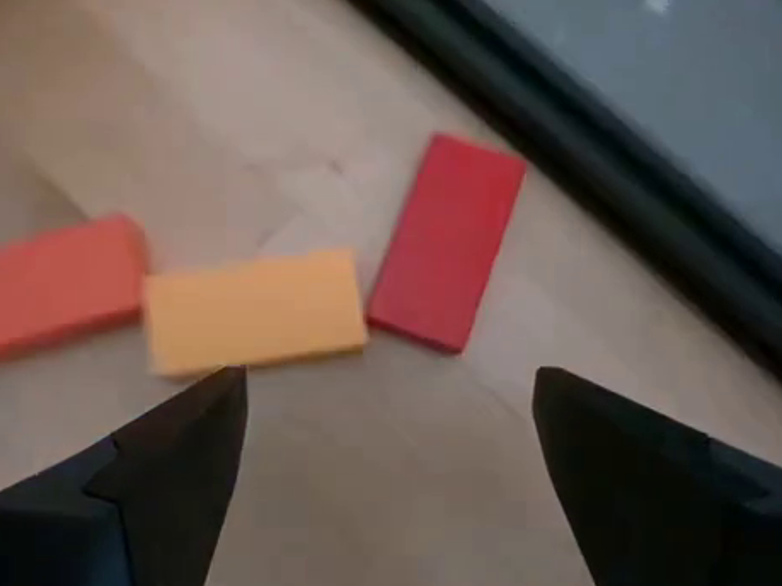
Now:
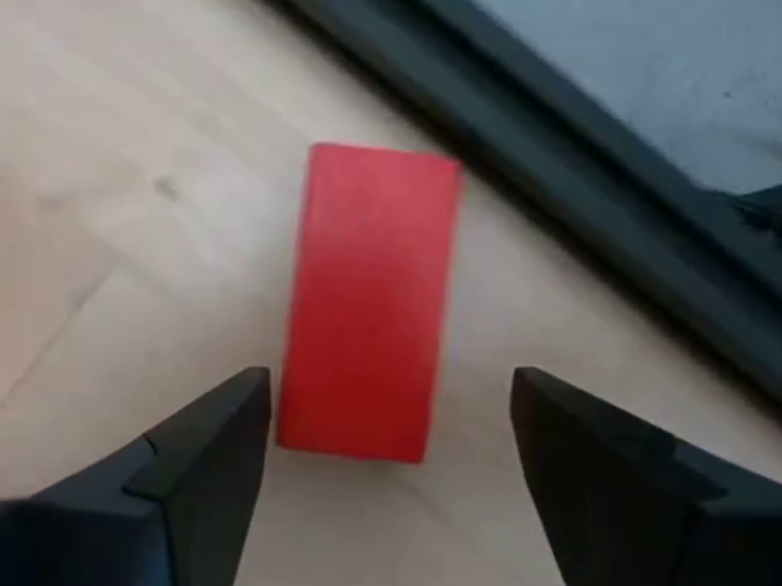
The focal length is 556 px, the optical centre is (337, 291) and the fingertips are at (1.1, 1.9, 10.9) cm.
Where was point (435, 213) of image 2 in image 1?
[504, 192]
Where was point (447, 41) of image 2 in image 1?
[534, 81]
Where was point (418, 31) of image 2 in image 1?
[515, 72]
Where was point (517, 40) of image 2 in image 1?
[581, 85]
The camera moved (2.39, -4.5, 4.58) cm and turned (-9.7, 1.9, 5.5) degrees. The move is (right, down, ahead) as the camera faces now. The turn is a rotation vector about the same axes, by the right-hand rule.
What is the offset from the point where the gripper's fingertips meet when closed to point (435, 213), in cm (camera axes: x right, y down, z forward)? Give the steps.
Same point in image 1: (504, 192)
Lens distortion: small
With the camera's turn undone = (504, 192) rotated by (9.7, -1.9, -5.5) degrees = (476, 77)
Disparity in y = 77 - 213 = -136 px
Pixels from centre = 77 - 291 = -214 px
Depth = (focal length * move down - pixels from centre * move ahead) / disparity = (556 * (-4.5) - (-214) * 4.58) / (-136) = (-2502 - (-980.12)) / (-136) = -1521.88 / (-136) = 11.2 cm
Right of the camera = (x - centre x) * depth / focal length = (435 - 337) * 11.2 / 556 = 2.0 cm
Down from the camera = (y - centre y) * depth / focal length = (213 - 291) * 11.2 / 556 = -1.6 cm
From the fingertips = (right, down, depth) - fingertips = (2.0, -1.6, 11.2) - (1.1, 1.9, 10.9) = (0.9, -3.5, 0.3) cm
Between the fingers? no
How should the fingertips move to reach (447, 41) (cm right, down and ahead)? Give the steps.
Same point in image 1: (534, 81)
Lens distortion: small
With the camera's turn undone = (534, 81) rotated by (9.7, -1.9, -5.5) degrees = (502, -51)
Disparity in y = -51 - 41 = -92 px
Pixels from centre = -51 - 291 = -342 px
Depth = (focal length * move down - pixels from centre * move ahead) / disparity = (556 * (-4.5) - (-342) * 4.58) / (-92) = (-2502 - (-1566.36)) / (-92) = -935.64 / (-92) = 10.2 cm
Right of the camera = (x - centre x) * depth / focal length = (447 - 337) * 10.2 / 556 = 2.0 cm
Down from the camera = (y - centre y) * depth / focal length = (41 - 291) * 10.2 / 556 = -4.6 cm
From the fingertips = (right, down, depth) - fingertips = (2.0, -4.6, 10.2) - (1.1, 1.9, 10.9) = (0.9, -6.5, -0.7) cm
Between the fingers? no
